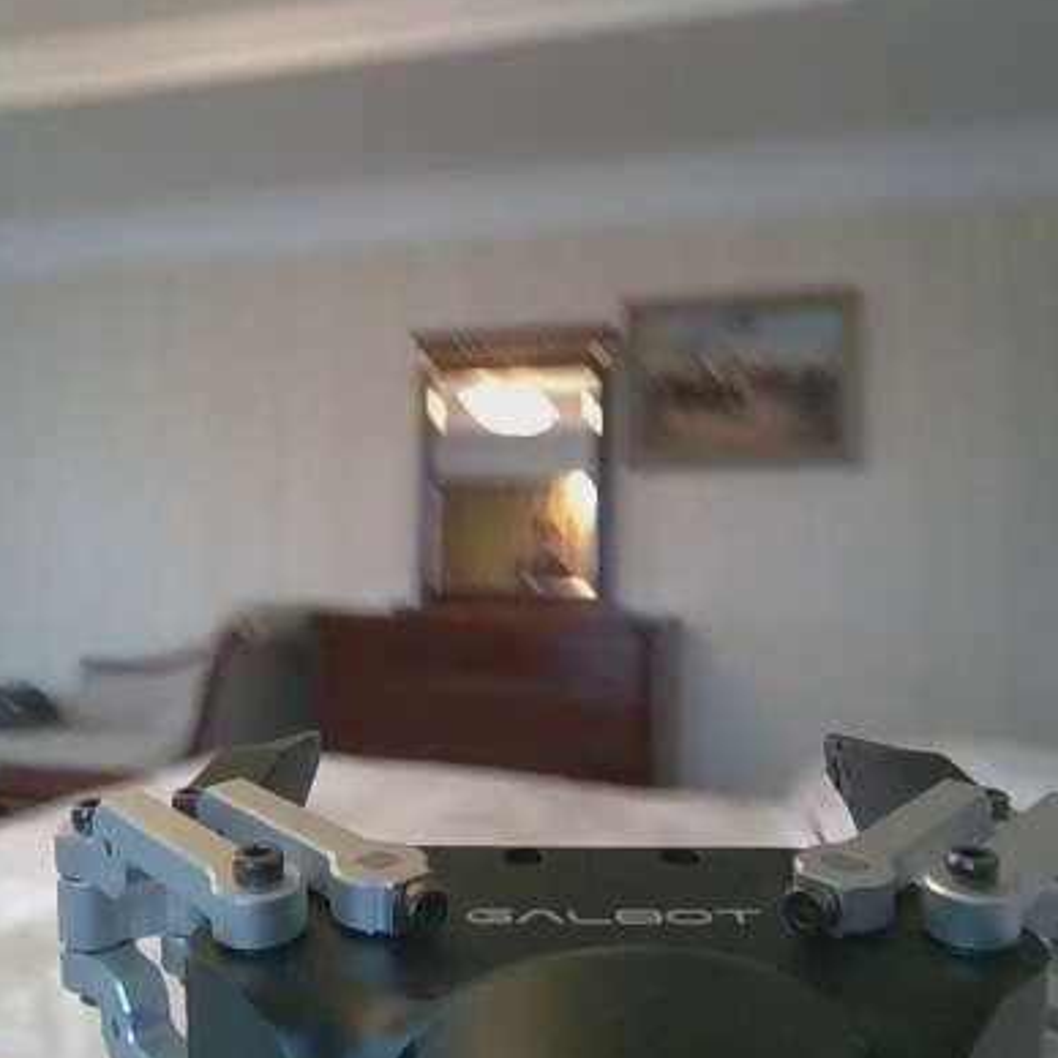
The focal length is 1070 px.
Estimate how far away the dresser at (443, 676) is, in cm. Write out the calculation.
Physical size: about 110.9 cm
Opposite edges: (316, 662), (668, 701)
Apparent size = sqrt((668 - 316)^2 + (701 - 662)^2) = 354 px
Distance = focal length * physical size / apparent size = 1070 * 110.9 / 354 = 335.2 cm
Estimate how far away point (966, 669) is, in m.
3.230
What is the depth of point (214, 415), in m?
4.009
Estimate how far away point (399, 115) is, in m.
3.292
